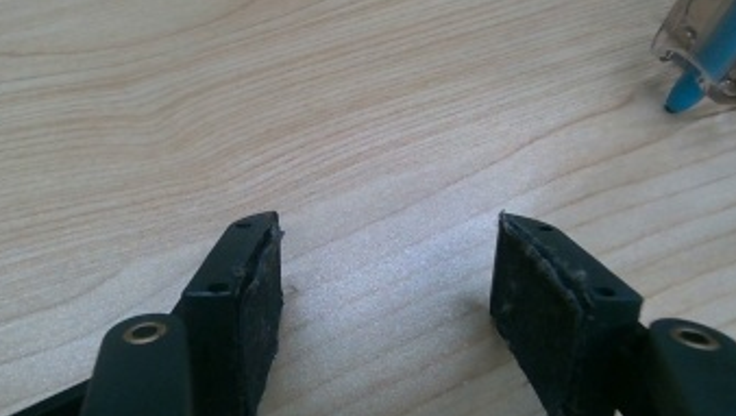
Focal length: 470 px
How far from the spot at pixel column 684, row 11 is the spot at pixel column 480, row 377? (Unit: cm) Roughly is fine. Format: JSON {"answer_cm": 11}
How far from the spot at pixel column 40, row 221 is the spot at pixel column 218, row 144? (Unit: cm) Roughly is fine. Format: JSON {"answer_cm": 5}
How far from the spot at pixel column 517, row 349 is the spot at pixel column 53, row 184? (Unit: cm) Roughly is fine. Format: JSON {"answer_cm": 12}
